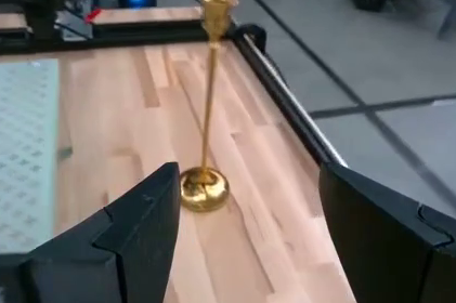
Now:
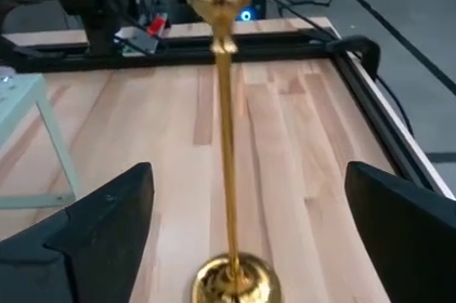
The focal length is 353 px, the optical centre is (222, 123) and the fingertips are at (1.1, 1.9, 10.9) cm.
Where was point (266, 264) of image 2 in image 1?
[218, 170]
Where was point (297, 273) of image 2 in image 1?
[235, 174]
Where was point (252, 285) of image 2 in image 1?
[213, 181]
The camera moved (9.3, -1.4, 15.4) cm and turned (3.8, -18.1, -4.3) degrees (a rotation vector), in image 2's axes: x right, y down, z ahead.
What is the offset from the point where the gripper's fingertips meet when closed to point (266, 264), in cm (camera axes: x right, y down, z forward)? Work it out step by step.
Match in image 1: (218, 170)
Lens distortion: small
Without the rotation = (218, 170) rotated by (-3.8, 18.1, 4.3) degrees = (329, 201)
Parallax in x = 329 - 266 = 63 px
Pixels from centre = 329 - 222 = 107 px
Depth = (focal length × move right - pixels from centre × move ahead) / parallax = (353 × 9.3 - 107 × 15.4) / 63 = (3282.9 - 1647.8) / 63 = 1635.1 / 63 = 26.0 cm
Right of the camera = (x - centre x) × depth / focal length = (266 - 222) × 26.0 / 353 = 3.2 cm
Down from the camera = (y - centre y) × depth / focal length = (264 - 123) × 26.0 / 353 = 10.4 cm
From the fingertips = (right, down, depth) - fingertips = (3.2, 10.4, 26.0) - (1.1, 1.9, 10.9) = (2.1, 8.5, 15.1) cm
Between the fingers? no
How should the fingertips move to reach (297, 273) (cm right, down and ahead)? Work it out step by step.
Match in image 1: (235, 174)
Lens distortion: small
Without the rotation = (235, 174) rotated by (-3.8, 18.1, 4.3) degrees = (348, 208)
Parallax in y = 208 - 273 = -65 px
Pixels from centre = 208 - 123 = 85 px
Depth = (focal length × move down - pixels from centre × move ahead) / parallax = (353 × (-1.4) - 85 × 15.4) / (-65) = (-494.2 - 1309) / (-65) = -1803.2 / (-65) = 27.7 cm
Right of the camera = (x - centre x) × depth / focal length = (297 - 222) × 27.7 / 353 = 5.9 cm
Down from the camera = (y - centre y) × depth / focal length = (273 - 123) × 27.7 / 353 = 11.8 cm
From the fingertips = (right, down, depth) - fingertips = (5.9, 11.8, 27.7) - (1.1, 1.9, 10.9) = (4.8, 9.9, 16.8) cm
Between the fingers? no
